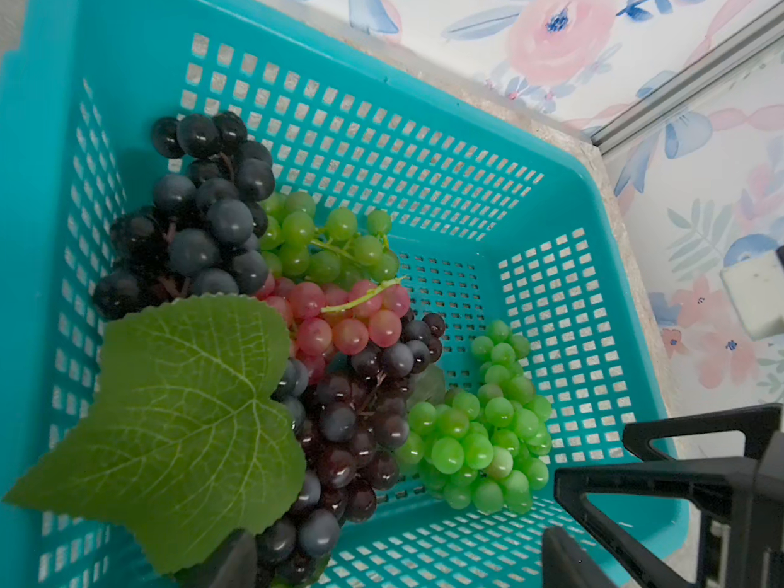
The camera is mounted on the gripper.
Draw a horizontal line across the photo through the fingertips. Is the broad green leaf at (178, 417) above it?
Yes.
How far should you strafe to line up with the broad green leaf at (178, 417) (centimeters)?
6.3 cm to the left, more or less.
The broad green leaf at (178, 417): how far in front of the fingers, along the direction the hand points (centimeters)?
The broad green leaf at (178, 417): 3.1 cm.
